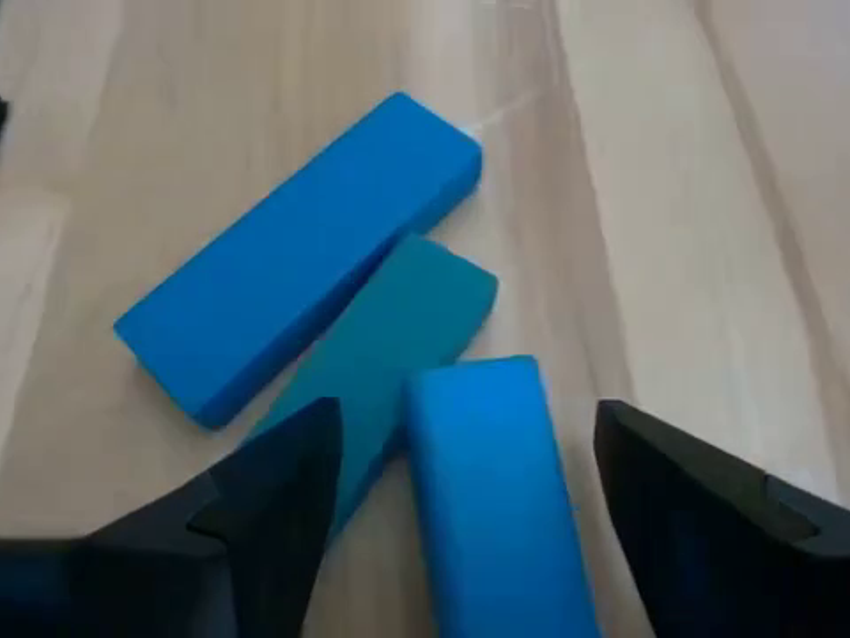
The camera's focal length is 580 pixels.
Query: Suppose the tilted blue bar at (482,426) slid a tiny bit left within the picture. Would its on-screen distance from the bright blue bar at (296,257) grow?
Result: no
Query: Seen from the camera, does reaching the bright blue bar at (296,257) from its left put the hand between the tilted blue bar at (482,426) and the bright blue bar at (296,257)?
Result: no
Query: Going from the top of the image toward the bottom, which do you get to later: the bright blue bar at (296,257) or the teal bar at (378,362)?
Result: the teal bar
